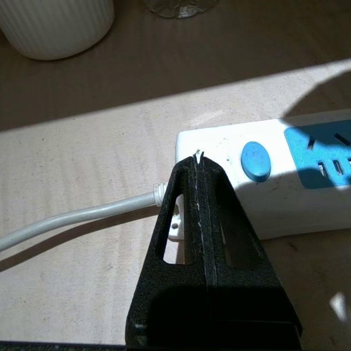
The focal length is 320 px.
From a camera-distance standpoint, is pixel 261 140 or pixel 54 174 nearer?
pixel 261 140

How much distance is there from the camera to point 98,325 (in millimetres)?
141

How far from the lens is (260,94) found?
202 millimetres

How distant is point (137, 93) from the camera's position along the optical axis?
0.713ft

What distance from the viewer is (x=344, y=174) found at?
0.130 metres

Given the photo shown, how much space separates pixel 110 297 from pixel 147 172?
70 mm

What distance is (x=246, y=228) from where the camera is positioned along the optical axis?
3.51 inches

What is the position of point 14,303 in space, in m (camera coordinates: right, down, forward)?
(-0.078, 0.062, 0.150)

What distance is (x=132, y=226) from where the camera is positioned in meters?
0.165

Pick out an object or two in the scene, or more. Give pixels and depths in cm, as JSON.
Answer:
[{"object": "power strip", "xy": [342, 195], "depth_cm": 12.8}, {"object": "blue switch button", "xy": [256, 160], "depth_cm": 13.3}]

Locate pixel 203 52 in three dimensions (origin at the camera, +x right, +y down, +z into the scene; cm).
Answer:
(2.0, -9.1, 23.4)

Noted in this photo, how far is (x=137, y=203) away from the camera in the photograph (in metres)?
0.162

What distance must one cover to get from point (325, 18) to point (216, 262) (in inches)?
9.02

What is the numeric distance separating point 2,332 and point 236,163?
13.2 cm

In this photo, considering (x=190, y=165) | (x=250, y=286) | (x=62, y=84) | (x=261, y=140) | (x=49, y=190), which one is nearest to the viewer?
(x=250, y=286)

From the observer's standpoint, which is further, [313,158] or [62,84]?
[62,84]

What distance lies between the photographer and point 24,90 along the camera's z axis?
0.769ft

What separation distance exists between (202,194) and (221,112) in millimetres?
111
